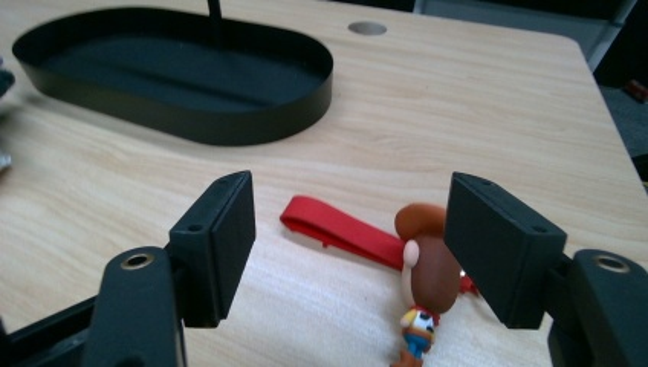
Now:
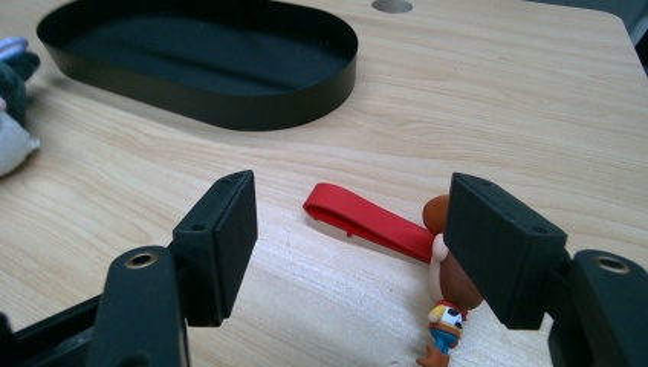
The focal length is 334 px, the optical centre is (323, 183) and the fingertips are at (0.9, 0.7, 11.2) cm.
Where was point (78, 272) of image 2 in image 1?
[47, 290]
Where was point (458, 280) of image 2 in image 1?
[429, 285]
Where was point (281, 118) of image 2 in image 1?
[259, 134]
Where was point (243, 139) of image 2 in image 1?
[221, 155]
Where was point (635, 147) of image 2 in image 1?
[592, 159]
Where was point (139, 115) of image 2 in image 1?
[116, 132]
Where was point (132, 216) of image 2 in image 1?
[106, 232]
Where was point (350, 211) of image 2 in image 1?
[326, 222]
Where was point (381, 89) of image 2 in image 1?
[356, 106]
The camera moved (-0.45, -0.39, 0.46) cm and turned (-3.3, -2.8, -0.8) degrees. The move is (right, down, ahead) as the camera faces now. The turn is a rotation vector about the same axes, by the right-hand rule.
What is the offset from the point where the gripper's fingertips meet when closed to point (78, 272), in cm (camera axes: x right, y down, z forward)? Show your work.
In image 1: (47, 290)
Lens distortion: small
Corrected for the turn = (47, 290) rotated by (3.3, 2.8, 0.8) degrees = (76, 262)
Disparity in y = 262 - 272 = -10 px
Pixels from centre = 262 - 183 = 79 px
Depth = (focal length * move down - pixels from centre * move ahead) / disparity = (334 * (-0.39) - 79 * 0.46) / (-10) = (-130.26 - 36.34) / (-10) = -166.6 / (-10) = 16.7 cm
Right of the camera = (x - centre x) * depth / focal length = (78 - 323) * 16.7 / 334 = -12.2 cm
Down from the camera = (y - centre y) * depth / focal length = (272 - 183) * 16.7 / 334 = 4.5 cm
From the fingertips = (right, down, depth) - fingertips = (-12.2, 4.5, 16.7) - (0.9, 0.7, 11.2) = (-13.1, 3.8, 5.5) cm
Between the fingers? no
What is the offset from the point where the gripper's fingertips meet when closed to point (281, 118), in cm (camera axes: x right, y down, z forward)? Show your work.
In image 1: (259, 134)
Lens distortion: small
Corrected for the turn = (259, 134) rotated by (3.3, 2.8, 0.8) degrees = (276, 114)
Disparity in x = 276 - 281 = -5 px, too small to triangulate
Depth ≈ 23.0 cm
Right of the camera = (x - centre x) * depth / focal length = (281 - 323) * 23.0 / 334 = -2.9 cm
Down from the camera = (y - centre y) * depth / focal length = (118 - 183) * 23.0 / 334 = -4.5 cm
From the fingertips = (right, down, depth) - fingertips = (-2.9, -4.5, 23.0) - (0.9, 0.7, 11.2) = (-3.8, -5.2, 11.8) cm
Between the fingers? no
